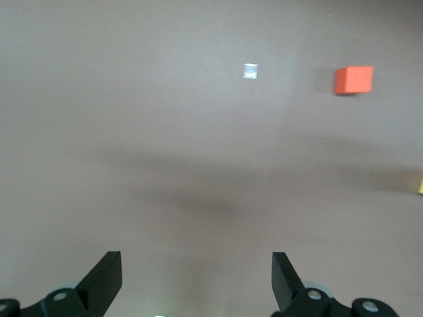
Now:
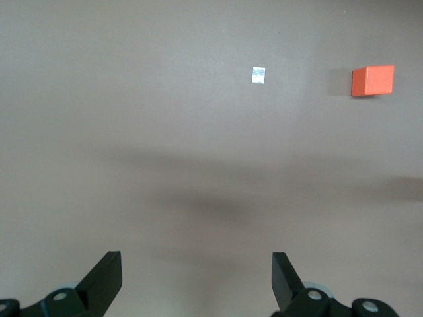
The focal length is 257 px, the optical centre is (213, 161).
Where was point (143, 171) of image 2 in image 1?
[140, 159]
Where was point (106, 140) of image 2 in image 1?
[105, 129]
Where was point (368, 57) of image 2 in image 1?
[350, 58]
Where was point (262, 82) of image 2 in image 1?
[254, 78]
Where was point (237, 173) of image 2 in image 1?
[229, 162]
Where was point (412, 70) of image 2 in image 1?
[388, 72]
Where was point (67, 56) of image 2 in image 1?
[70, 47]
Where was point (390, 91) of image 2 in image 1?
[369, 89]
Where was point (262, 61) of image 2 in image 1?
[254, 58]
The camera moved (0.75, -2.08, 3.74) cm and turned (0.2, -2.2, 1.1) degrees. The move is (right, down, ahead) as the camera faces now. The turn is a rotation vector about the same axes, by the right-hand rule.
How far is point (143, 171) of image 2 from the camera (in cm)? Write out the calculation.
Same point in image 1: (140, 159)
Lens distortion: small
Corrected for the turn = (140, 159) rotated by (-0.2, 2.2, -1.1) degrees = (151, 161)
Disparity in y = 161 - 171 = -10 px
Pixels from centre = 161 - 161 = 0 px
Depth = (focal length * move down - pixels from centre * move ahead) / disparity = (257 * (-2.08) - 0 * 3.74) / (-10) = (-534.56 - 0) / (-10) = -534.56 / (-10) = 53.5 cm
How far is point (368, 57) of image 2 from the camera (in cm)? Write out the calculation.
Same point in image 1: (350, 58)
Lens distortion: small
Corrected for the turn = (350, 58) rotated by (-0.2, 2.2, -1.1) degrees = (361, 54)
Disparity in x = 361 - 368 = -7 px, too small to triangulate
Depth by eye ~ 49.1 cm
